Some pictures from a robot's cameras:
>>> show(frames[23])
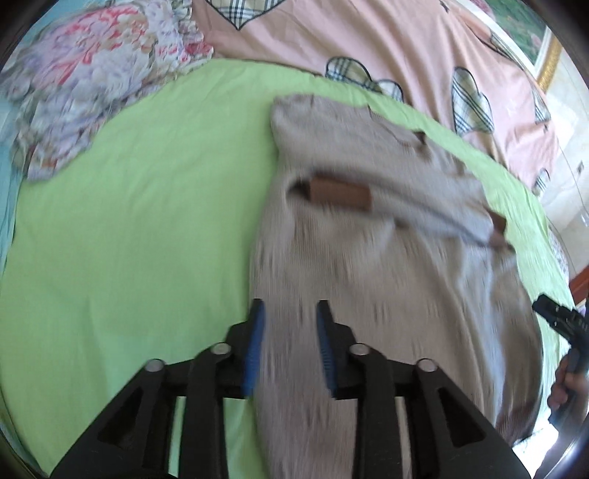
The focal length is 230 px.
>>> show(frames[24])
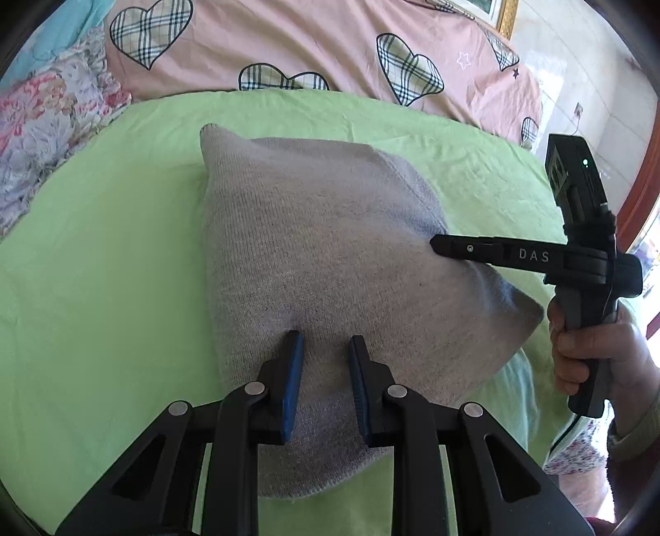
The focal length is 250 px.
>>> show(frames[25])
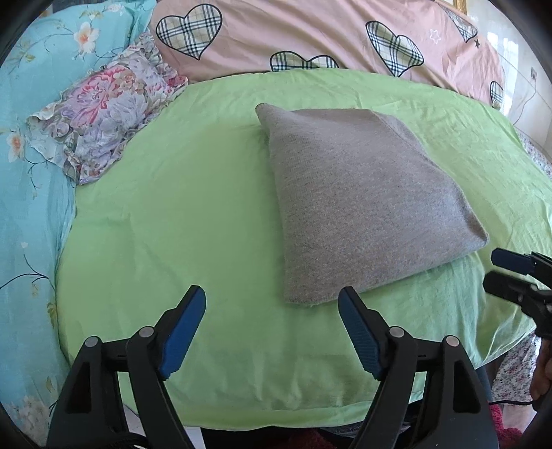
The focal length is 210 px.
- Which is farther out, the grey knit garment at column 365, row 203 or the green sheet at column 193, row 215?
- the green sheet
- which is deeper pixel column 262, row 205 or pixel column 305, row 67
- pixel column 305, row 67
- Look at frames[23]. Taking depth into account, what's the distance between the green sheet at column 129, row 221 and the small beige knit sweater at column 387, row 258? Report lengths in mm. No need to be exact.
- ~241 millimetres
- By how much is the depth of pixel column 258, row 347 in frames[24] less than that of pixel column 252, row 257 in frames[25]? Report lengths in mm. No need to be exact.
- 90 millimetres
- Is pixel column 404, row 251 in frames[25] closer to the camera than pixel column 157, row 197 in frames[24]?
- yes
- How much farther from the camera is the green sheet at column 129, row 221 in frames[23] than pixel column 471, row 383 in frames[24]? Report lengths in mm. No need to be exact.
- 33 millimetres
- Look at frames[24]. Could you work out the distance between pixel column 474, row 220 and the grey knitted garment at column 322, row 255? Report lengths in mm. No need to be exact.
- ~283 millimetres
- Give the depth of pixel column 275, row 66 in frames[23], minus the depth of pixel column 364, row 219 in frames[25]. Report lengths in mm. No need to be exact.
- 202 millimetres
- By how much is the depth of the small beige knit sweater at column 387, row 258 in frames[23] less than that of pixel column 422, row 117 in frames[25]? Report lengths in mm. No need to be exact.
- 165 millimetres
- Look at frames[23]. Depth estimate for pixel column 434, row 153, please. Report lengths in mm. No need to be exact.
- ~336 millimetres
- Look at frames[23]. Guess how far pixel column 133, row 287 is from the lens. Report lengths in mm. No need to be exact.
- ~136 millimetres
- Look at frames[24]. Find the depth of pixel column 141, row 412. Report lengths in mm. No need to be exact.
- ~98 millimetres
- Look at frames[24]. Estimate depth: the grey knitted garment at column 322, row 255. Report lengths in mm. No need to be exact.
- ~139 millimetres
